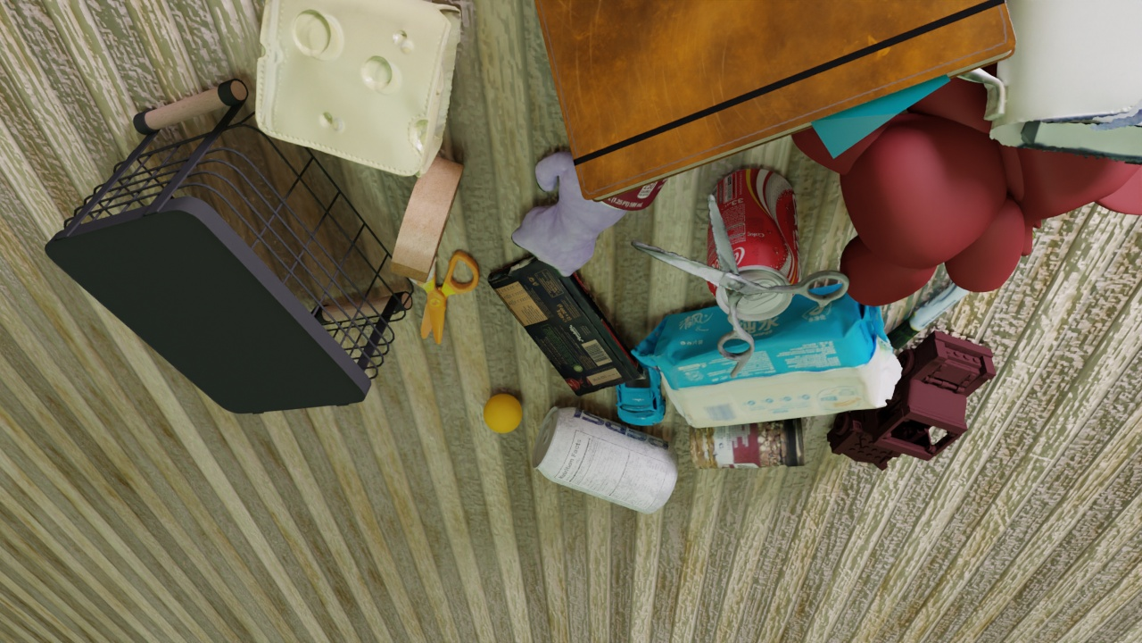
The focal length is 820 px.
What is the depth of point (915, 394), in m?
0.705
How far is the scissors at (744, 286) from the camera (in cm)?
54.2
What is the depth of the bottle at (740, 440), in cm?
79.9
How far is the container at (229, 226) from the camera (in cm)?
64.8
